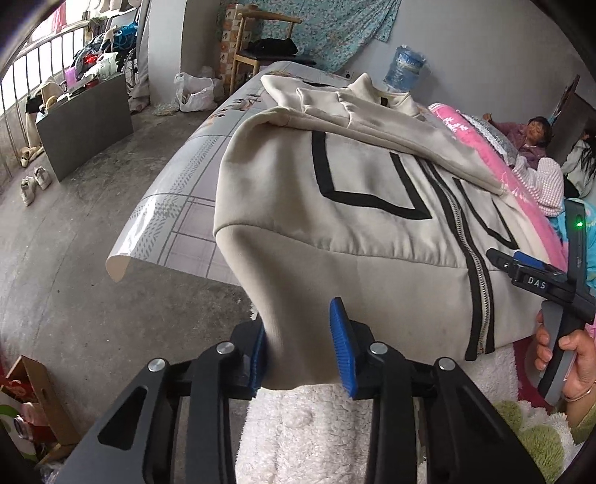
1. The surface at x=332, y=243 is how far from the surface at x=197, y=156 in centimetres? Leave out the unit.
15.1
2. depth check: the surface at x=419, y=100 beyond the surface at x=197, y=156? (Y/N)
Y
3. Could you check which is nearer to the camera, the surface at x=370, y=349 or the surface at x=307, y=443?
surface at x=370, y=349
4. Given the surface at x=332, y=243 and the surface at x=399, y=118, return the one farther from the camera.
surface at x=399, y=118
5. Could you estimate how far the surface at x=338, y=265 is from the camera in centimetres? Leave out the unit.
14.7
